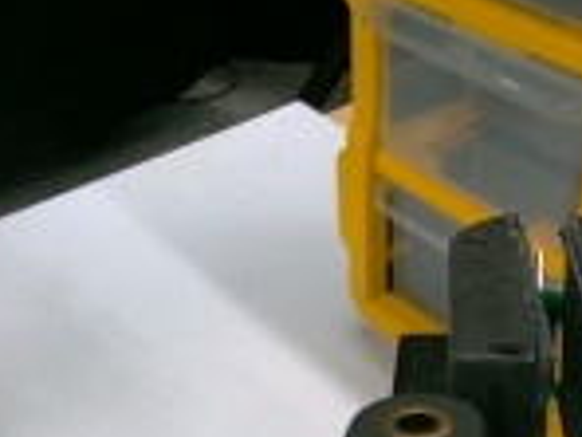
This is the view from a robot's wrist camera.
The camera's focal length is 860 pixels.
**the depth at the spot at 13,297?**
21.3 inches

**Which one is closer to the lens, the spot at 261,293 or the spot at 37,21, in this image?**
the spot at 261,293

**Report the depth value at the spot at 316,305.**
20.2 inches

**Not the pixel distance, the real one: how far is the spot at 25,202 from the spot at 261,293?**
45.2 inches

